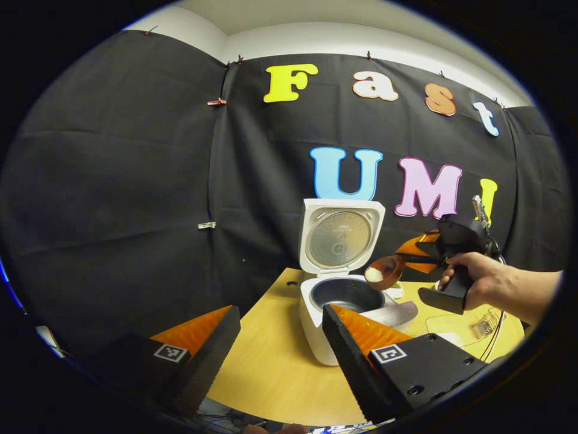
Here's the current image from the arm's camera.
Q1. Do you think the white rice cooker at pixel (314, 313) or the point at (192, 152) is closer to the camera?
A1. The white rice cooker at pixel (314, 313) is closest.

Q2. Need depth of the point at (357, 186) from the camera.
A2. 809 mm from the camera.

Q3. What's the depth to the point at (133, 254)?
A3. 506 mm or so.

Q4. I need to know: is the point at (247, 130) over 300 mm from the camera?
A4. Yes

Q5. The point at (231, 361) vs the point at (291, 110): is the first one farther from the camera?
A5. No

